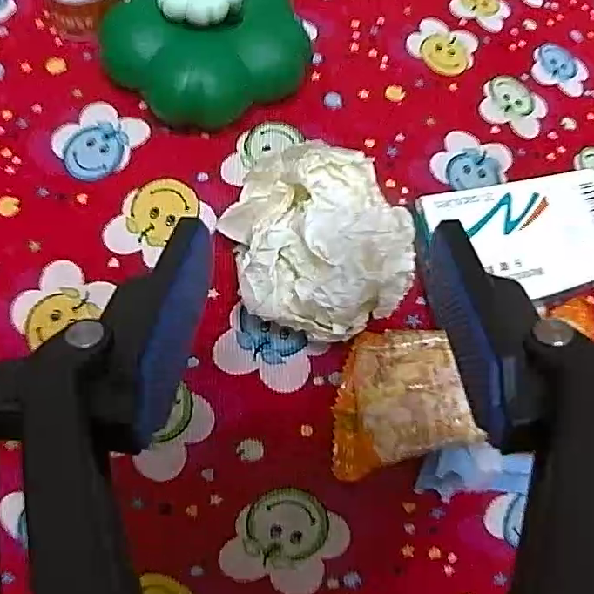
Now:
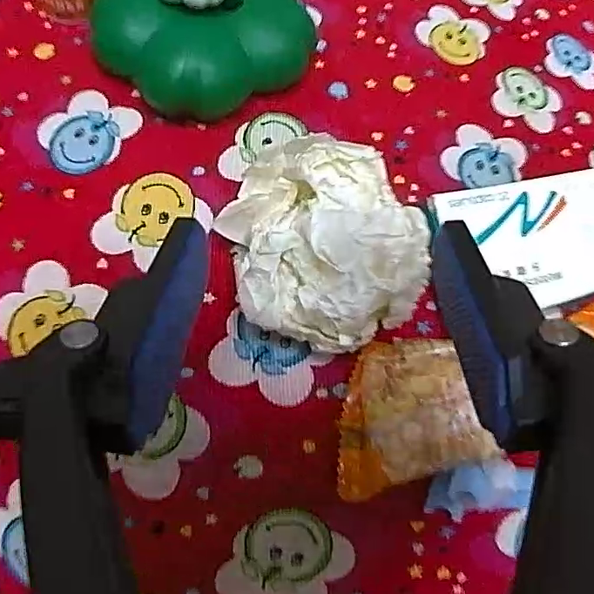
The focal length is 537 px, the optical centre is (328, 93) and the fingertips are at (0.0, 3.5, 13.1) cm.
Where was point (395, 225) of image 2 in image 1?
[382, 223]
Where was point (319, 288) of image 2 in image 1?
[313, 281]
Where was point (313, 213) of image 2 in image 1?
[308, 213]
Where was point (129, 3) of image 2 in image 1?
[136, 21]
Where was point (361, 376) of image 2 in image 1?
[354, 365]
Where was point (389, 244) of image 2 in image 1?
[377, 240]
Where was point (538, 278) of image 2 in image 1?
[521, 273]
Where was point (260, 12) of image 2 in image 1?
[259, 28]
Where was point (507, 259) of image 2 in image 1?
[491, 255]
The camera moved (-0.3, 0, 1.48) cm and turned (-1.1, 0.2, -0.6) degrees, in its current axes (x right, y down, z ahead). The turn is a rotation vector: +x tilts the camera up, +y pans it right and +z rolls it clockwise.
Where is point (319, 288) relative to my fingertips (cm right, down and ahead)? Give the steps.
Match in image 1: (313, 281)
Lens distortion: small
Without the rotation = (313, 281) rotated by (1.1, -0.2, 0.6) degrees = (309, 269)
Shift in y = 269 - 288 = -19 px
Pixels from centre = 269 - 93 = 176 px
Depth = (focal length · move down - pixels from centre · move ahead) / shift = (537 · 0 - 176 · 1.48) / (-19) = (0 - 260.48) / (-19) = -260.48 / (-19) = 13.7 cm
Right of the camera ≈ -0.2 cm
Down from the camera ≈ 5.2 cm
From the fingertips = (right, down, depth) - fingertips = (-0.2, 5.2, 13.7) - (0.0, 3.5, 13.1) = (-0.2, 1.7, 0.6) cm
Between the fingers? no
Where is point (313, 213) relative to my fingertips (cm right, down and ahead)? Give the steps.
Match in image 1: (308, 213)
Lens distortion: small
Without the rotation = (308, 213) rotated by (1.1, -0.2, 0.6) degrees = (305, 202)
Shift in y = 202 - 213 = -11 px
Pixels from centre = 202 - 93 = 109 px
Depth = (focal length · move down - pixels from centre · move ahead) / shift = (537 · 0 - 109 · 1.48) / (-11) = (0 - 161.32) / (-11) = -161.32 / (-11) = 14.7 cm
Right of the camera = (x - centre x) · depth / focal length = (313 - 328) · 14.7 / 537 = -0.4 cm
Down from the camera = (y - centre y) · depth / focal length = (213 - 93) · 14.7 / 537 = 3.3 cm
From the fingertips = (right, down, depth) - fingertips = (-0.4, 3.3, 14.7) - (0.0, 3.5, 13.1) = (-0.4, -0.2, 1.6) cm
Between the fingers? no
